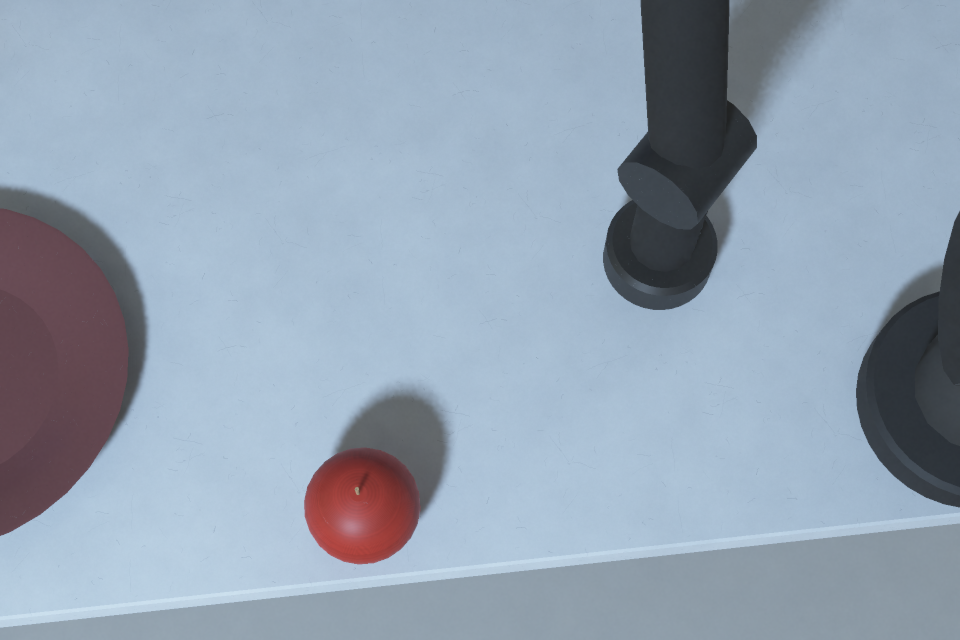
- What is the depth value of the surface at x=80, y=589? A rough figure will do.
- 92 centimetres
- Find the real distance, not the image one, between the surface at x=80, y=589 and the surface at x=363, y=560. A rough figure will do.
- 19 centimetres
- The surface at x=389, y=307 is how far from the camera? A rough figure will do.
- 99 centimetres
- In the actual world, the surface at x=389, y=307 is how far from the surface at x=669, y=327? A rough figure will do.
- 19 centimetres
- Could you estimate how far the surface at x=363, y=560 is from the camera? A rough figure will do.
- 89 centimetres
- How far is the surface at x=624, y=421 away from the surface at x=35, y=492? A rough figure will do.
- 39 centimetres
